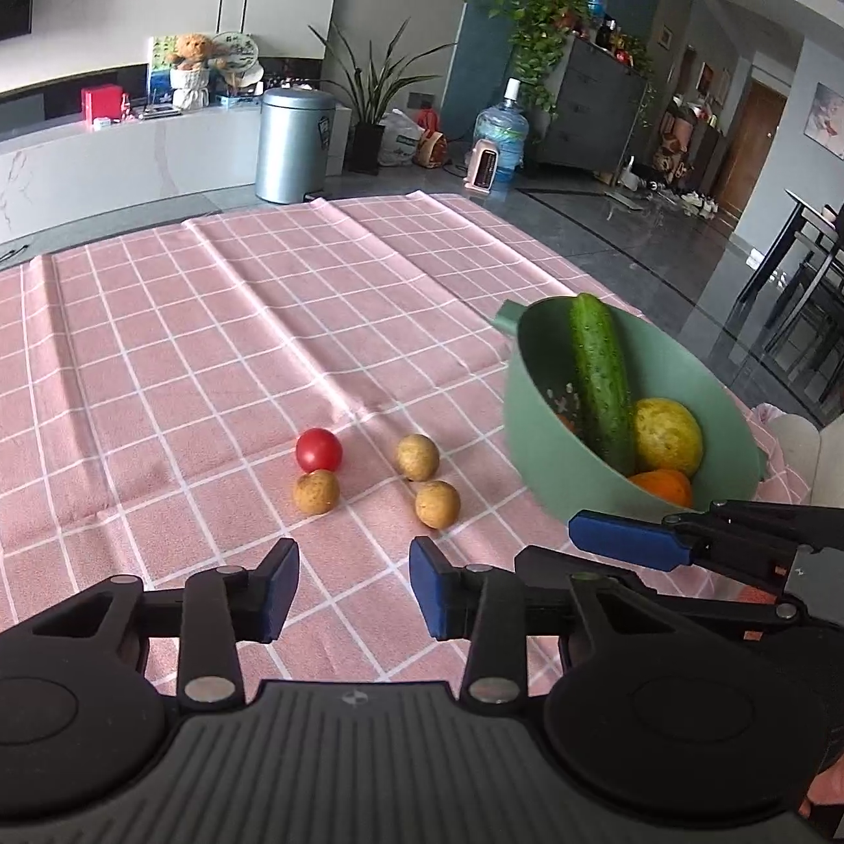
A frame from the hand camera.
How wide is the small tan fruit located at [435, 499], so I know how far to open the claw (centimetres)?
2.5
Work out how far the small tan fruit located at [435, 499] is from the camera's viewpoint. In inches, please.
10.0
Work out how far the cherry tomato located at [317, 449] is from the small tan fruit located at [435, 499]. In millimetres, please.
71
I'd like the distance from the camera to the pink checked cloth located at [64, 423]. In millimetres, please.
274
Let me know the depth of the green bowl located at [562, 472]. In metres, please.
0.240
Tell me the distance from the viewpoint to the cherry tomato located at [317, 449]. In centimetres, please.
27.0
